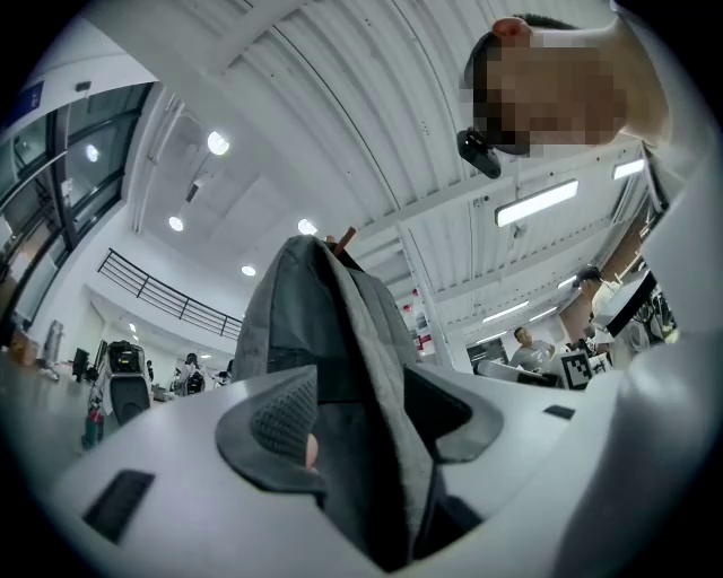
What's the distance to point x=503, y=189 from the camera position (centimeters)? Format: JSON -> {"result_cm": 134.6}
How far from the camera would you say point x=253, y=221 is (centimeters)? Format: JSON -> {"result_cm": 160.5}
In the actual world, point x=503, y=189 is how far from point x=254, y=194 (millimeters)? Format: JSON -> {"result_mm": 2504}
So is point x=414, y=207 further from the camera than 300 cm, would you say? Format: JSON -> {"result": false}
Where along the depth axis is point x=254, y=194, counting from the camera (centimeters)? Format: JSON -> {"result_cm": 133.0}
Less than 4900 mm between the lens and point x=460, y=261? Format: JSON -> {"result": true}
